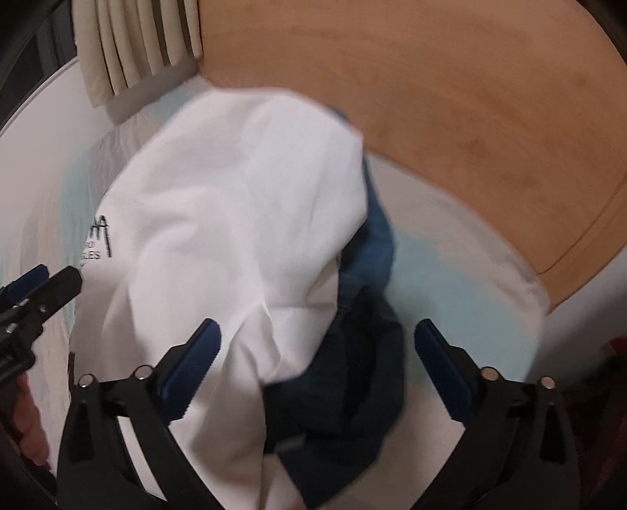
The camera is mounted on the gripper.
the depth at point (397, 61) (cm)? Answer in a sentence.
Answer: Looking through the camera, point (397, 61) is about 24.2 cm away.
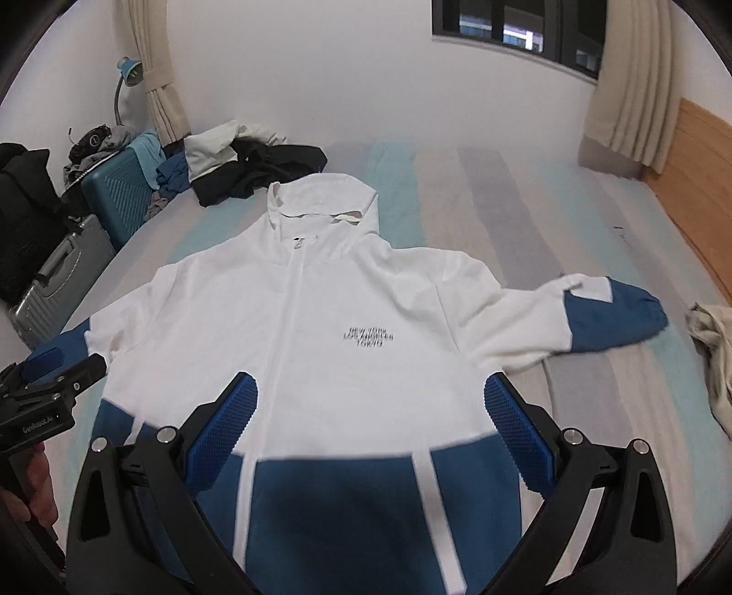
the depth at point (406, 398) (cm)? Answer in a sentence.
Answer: Looking through the camera, point (406, 398) is about 31.1 cm away.
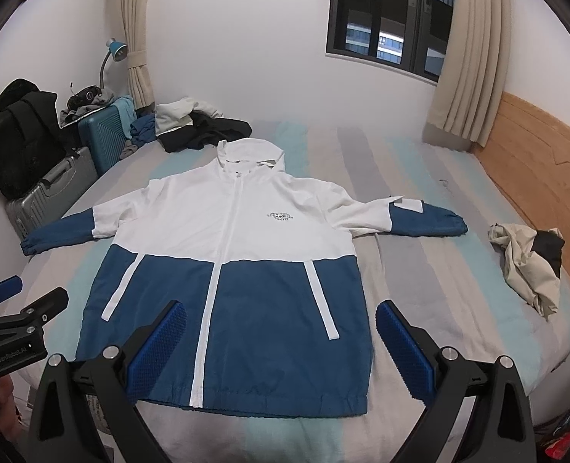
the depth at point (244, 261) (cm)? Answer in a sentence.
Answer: Looking through the camera, point (244, 261) is about 47.0 cm away.
